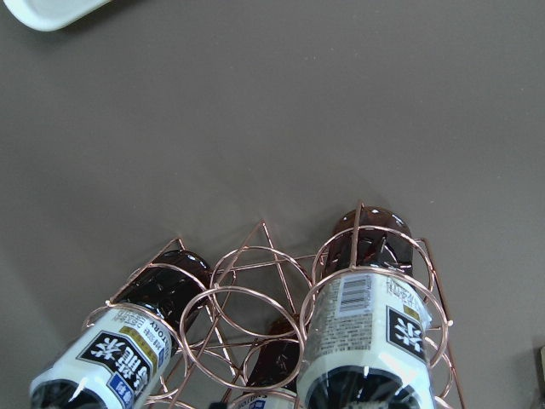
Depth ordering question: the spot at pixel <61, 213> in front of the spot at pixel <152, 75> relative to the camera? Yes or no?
No
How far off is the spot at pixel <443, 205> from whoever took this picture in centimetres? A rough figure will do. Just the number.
33
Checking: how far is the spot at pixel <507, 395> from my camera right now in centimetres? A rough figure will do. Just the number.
39
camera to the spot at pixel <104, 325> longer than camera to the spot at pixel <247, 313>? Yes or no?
No
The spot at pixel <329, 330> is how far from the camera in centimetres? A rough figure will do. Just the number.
19
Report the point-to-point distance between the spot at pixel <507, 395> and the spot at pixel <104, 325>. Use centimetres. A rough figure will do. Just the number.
38
